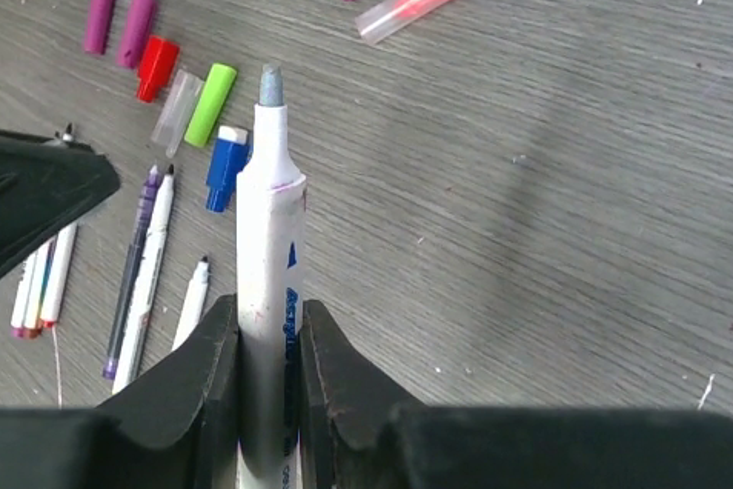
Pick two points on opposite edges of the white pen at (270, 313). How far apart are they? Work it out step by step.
Actual span ≈ 1.2 cm
Opposite edges: (237, 312), (302, 315)
Span in pixels = √((302 - 237)² + (315 - 312)²) = 65 px
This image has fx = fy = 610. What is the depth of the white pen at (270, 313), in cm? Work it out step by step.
Depth = focal length × actual span / span in pixels = 610 × 1.2 / 65 = 11.3 cm
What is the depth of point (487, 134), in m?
0.227
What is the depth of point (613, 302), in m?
0.202
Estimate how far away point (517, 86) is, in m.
0.221
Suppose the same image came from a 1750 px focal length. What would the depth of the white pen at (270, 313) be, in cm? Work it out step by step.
Depth = focal length × actual span / span in pixels = 1750 × 1.2 / 65 = 32.3 cm
